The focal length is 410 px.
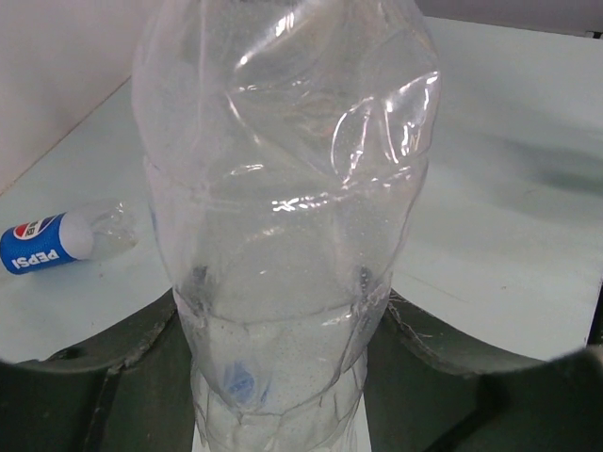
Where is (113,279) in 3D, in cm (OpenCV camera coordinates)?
(-21.2, 6.0, 44.9)

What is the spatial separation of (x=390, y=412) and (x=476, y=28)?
0.653m

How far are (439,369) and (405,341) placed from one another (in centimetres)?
2.0

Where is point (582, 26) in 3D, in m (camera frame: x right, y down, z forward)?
(0.413, -0.293, 0.601)

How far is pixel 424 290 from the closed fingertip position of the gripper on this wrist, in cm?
26.8

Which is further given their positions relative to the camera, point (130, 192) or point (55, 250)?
point (130, 192)

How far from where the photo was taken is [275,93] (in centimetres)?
13.4

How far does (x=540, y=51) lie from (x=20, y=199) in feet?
2.443

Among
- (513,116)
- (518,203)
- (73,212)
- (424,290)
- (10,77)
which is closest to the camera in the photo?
(424,290)

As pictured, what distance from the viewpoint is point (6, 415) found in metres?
0.044

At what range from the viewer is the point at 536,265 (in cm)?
38.1

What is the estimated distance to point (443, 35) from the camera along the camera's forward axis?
60.6 centimetres

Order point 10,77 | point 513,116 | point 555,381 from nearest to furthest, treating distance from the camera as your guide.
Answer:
point 555,381, point 513,116, point 10,77

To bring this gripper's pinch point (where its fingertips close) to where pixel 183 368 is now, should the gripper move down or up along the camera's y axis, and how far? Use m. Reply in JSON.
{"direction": "down", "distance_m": 0.018}

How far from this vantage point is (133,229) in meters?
0.487

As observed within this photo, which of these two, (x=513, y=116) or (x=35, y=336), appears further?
(x=513, y=116)

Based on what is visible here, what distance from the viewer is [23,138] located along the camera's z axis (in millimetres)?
584

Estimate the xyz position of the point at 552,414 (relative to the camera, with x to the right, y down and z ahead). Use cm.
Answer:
(2.6, 2.0, 4.3)

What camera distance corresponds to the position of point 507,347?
34.4 cm

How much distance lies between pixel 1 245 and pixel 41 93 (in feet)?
0.884

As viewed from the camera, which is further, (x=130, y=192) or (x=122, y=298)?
(x=130, y=192)

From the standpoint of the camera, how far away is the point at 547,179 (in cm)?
43.3

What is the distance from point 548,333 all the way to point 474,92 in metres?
0.319

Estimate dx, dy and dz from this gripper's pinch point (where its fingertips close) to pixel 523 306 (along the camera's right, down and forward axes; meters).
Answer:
(0.203, 0.053, 0.212)

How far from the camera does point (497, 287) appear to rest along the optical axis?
0.375m

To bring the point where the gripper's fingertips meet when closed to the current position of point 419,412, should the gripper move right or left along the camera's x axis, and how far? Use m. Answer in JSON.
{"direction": "right", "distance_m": 0.028}

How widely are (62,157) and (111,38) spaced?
218 millimetres
